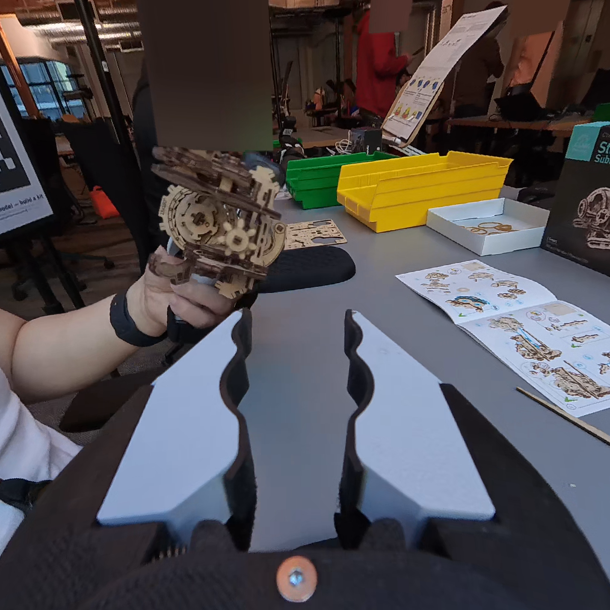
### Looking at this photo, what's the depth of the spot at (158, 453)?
The spot at (158, 453) sits about 7 centimeters away.

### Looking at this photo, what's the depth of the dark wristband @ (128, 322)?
The dark wristband @ (128, 322) sits about 35 centimeters away.

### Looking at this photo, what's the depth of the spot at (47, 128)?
The spot at (47, 128) sits about 221 centimeters away.

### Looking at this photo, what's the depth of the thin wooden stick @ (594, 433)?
The thin wooden stick @ (594, 433) sits about 25 centimeters away.

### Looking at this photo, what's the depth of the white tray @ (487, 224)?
The white tray @ (487, 224) sits about 70 centimeters away.

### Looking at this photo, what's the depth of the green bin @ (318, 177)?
The green bin @ (318, 177) sits about 93 centimeters away.

